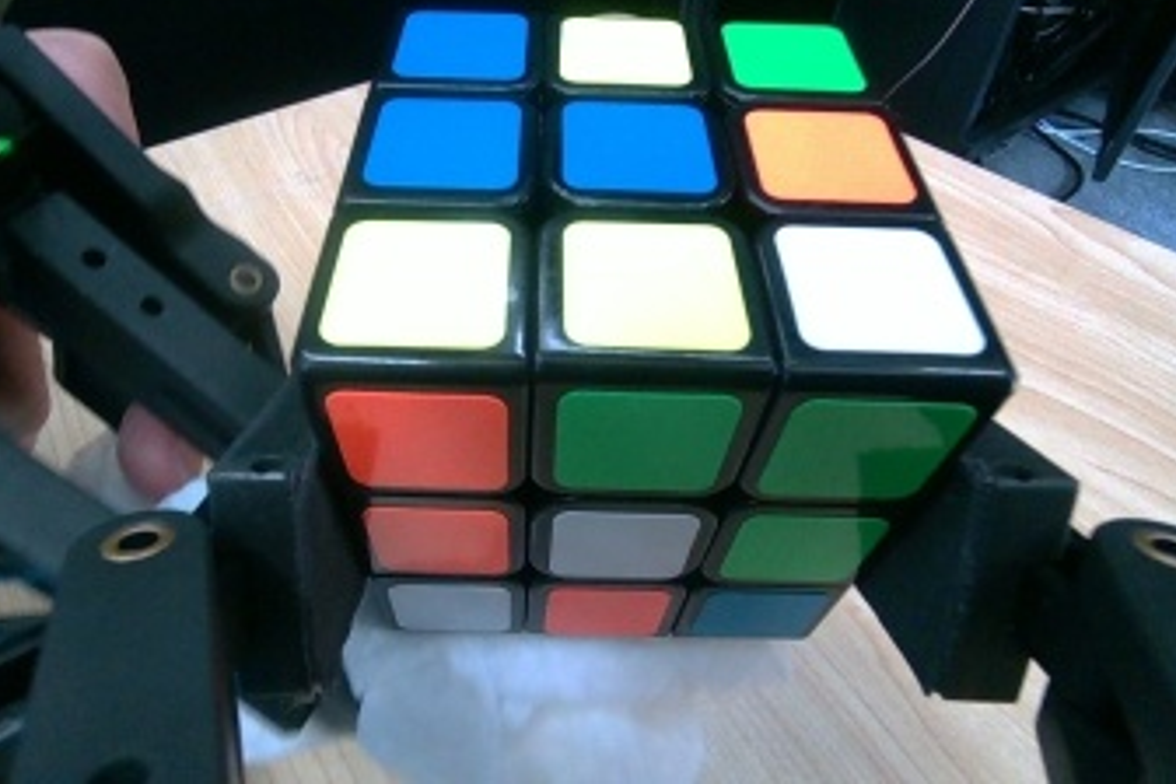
Input: What gripper opening do I need for the colour cube?
Output: 5.0 cm
Input: How far does the colour cube lie from the point of view of this shot?
Output: 5.3 cm
